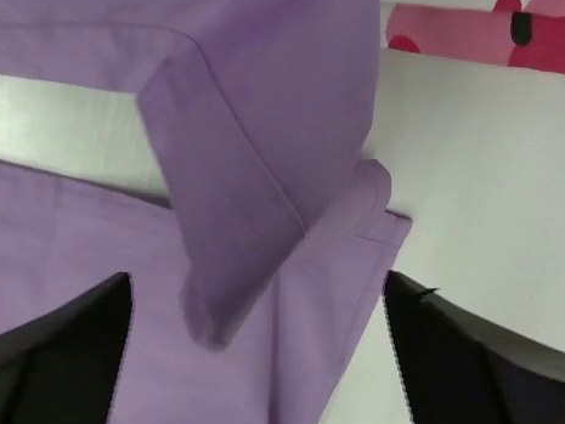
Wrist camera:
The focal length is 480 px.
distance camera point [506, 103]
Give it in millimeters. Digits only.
287

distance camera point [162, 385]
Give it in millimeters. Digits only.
293

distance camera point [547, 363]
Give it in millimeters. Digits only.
79

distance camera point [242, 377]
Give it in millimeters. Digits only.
304

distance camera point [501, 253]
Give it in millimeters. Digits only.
320

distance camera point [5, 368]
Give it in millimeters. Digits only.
76

